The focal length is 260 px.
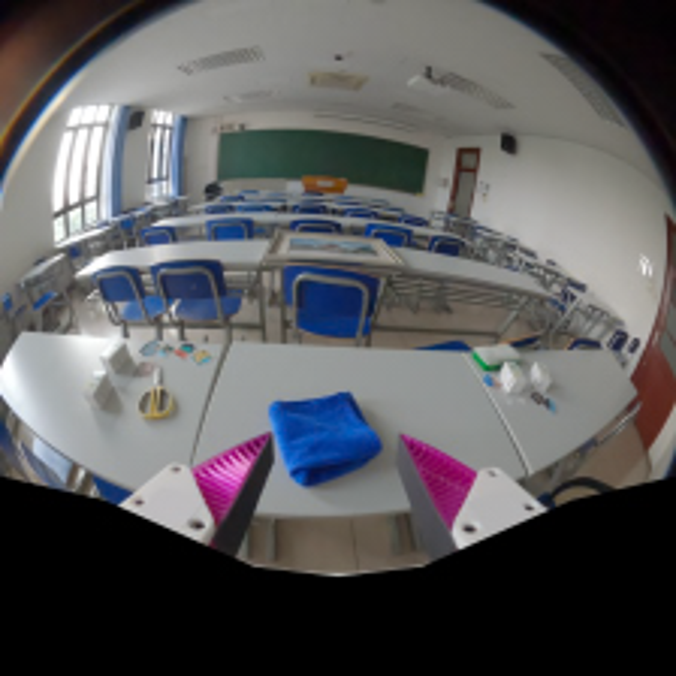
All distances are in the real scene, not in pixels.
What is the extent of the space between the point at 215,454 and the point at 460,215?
699.2 cm

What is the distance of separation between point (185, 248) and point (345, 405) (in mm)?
1280

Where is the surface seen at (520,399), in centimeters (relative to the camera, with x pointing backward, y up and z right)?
(-52.9, -15.7, 45.4)

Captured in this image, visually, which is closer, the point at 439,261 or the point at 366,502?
the point at 366,502

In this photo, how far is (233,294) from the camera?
1.423 meters

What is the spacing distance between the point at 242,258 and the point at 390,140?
6.427 metres

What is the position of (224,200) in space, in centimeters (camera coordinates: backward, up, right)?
(-315.4, 194.7, -162.1)

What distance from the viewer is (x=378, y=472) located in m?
0.375

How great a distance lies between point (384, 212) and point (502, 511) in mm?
3164

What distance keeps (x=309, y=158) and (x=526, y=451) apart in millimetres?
6816

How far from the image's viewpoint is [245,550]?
0.724 m

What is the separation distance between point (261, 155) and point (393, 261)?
6033 mm

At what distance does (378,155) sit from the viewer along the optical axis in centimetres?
543.8

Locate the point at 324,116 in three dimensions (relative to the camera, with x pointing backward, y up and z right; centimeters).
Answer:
(-473.2, 541.7, -34.5)

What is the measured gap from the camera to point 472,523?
6.2 centimetres

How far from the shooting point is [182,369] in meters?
0.504

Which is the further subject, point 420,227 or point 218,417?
point 420,227

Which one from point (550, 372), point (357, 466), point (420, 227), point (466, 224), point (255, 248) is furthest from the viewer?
point (466, 224)

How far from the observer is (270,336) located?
6.469 ft

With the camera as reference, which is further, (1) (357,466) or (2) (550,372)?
(2) (550,372)

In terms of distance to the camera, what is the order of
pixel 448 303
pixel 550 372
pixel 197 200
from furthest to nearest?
pixel 197 200
pixel 448 303
pixel 550 372

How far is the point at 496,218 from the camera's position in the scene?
13.876 feet

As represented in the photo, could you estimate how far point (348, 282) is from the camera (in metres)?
0.984
